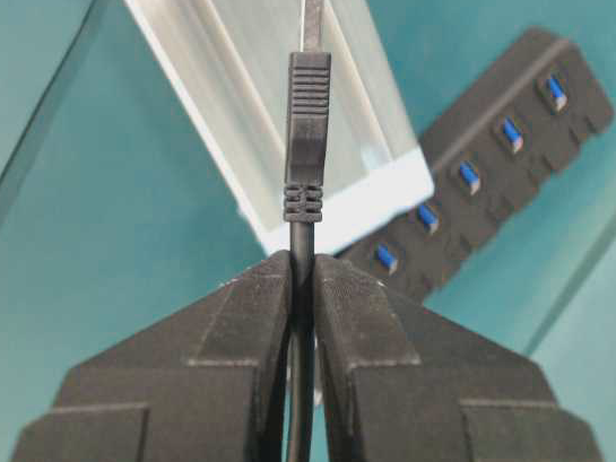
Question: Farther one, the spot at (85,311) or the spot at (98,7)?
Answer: The spot at (85,311) is more distant.

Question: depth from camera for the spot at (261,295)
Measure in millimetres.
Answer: Estimated at 123 millimeters.

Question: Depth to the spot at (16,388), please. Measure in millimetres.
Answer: Somewhere near 264 millimeters.

